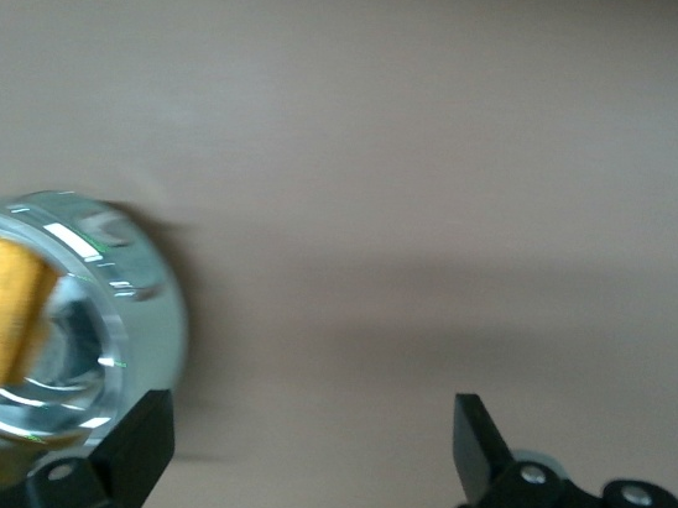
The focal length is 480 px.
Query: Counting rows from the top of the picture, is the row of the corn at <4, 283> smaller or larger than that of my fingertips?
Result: Smaller
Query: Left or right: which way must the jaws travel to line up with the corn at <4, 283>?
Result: Left
